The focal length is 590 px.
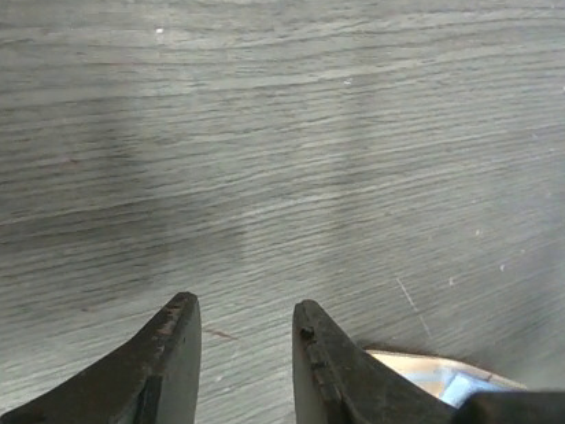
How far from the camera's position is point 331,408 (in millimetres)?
77

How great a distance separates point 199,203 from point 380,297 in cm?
9.3

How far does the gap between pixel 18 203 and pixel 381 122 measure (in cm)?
10.6

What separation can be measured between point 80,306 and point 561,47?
186 mm

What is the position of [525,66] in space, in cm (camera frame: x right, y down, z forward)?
(8.4, -5.0, 21.0)

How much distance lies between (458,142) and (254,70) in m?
0.09

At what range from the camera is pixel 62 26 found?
0.376ft

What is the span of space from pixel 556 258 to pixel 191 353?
0.730 feet

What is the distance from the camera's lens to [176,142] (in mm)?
141

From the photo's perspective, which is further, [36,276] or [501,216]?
[501,216]

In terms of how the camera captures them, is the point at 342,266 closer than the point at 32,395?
No

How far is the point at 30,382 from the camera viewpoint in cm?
14.3

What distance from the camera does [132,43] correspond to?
125mm

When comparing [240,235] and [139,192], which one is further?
[240,235]

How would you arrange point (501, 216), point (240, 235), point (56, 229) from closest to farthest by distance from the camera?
point (56, 229)
point (240, 235)
point (501, 216)

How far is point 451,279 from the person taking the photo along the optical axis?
24.1 cm

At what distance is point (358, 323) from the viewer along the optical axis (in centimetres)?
21.5

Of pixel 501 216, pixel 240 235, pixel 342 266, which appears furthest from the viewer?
pixel 501 216

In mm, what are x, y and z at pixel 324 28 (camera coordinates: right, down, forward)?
(10, -46, 152)

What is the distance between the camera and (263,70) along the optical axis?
0.15 metres

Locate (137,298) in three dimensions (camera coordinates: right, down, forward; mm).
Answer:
(-38, 23, 152)

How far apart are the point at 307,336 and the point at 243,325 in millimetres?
73

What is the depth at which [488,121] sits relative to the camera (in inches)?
8.31
